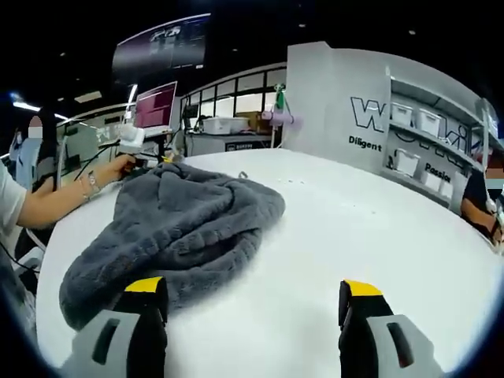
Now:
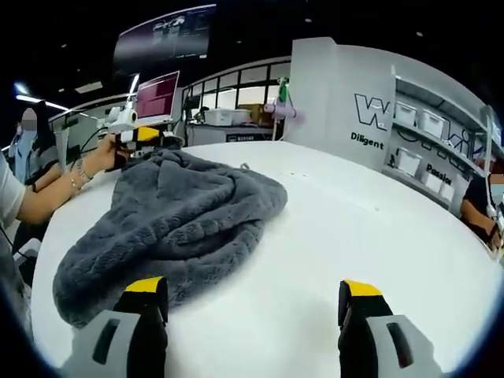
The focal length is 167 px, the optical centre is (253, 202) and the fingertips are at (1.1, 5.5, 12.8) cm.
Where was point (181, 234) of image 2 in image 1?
[182, 244]
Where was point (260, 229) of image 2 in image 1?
[258, 238]
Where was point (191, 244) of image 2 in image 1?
[192, 254]
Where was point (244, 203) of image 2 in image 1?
[242, 213]
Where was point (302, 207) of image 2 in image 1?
[300, 214]
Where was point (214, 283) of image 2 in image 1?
[214, 289]
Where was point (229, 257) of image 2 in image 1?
[229, 264]
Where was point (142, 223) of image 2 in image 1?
[145, 234]
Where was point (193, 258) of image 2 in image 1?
[194, 267]
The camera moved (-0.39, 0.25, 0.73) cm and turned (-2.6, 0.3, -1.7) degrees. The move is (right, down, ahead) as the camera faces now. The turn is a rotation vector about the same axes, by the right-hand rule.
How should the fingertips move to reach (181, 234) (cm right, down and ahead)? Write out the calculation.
Match in image 1: (182, 244)
Lens distortion: small
Corrected for the turn = (182, 244) rotated by (2.6, -0.3, 1.7) degrees = (181, 234)
Parallax in x = 181 − 181 = 0 px, too small to triangulate
Depth ≈ 14.7 cm
Right of the camera ≈ -6.9 cm
Down from the camera ≈ 3.0 cm
From the fingertips = (right, down, depth) − fingertips = (-6.9, 3.0, 14.7) − (1.1, 5.5, 12.8) = (-8.0, -2.5, 1.9) cm
Would the fingertips close on that exact spot? no
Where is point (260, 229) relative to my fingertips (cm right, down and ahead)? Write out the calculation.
Match in image 1: (258, 238)
Lens distortion: small
Corrected for the turn = (258, 238) rotated by (2.6, -0.3, 1.7) degrees = (256, 230)
Parallax in x = 256 − 260 = -4 px, too small to triangulate
Depth ≈ 18.9 cm
Right of the camera = (x − centre x) × depth / focal length = (260 − 253) × 18.9 / 167 = 0.8 cm
Down from the camera = (y − centre y) × depth / focal length = (229 − 202) × 18.9 / 167 = 3.1 cm
From the fingertips = (right, down, depth) − fingertips = (0.8, 3.1, 18.9) − (1.1, 5.5, 12.8) = (-0.3, -2.4, 6.1) cm
Would the fingertips close on that exact spot? no
